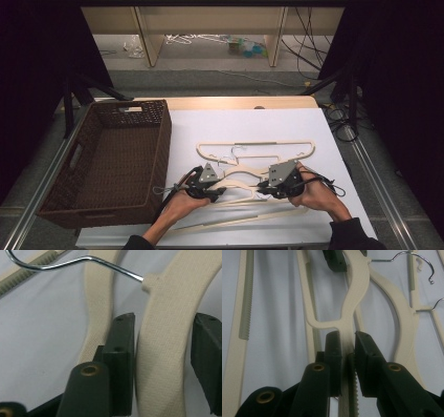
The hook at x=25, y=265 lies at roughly 151 mm from the camera.
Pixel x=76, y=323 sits 133 mm from the camera.
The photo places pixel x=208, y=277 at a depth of 85 mm.
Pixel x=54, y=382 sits 121 mm from the camera.
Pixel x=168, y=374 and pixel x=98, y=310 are 67 mm apart.
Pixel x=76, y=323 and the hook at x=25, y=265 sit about 53 mm from each other.
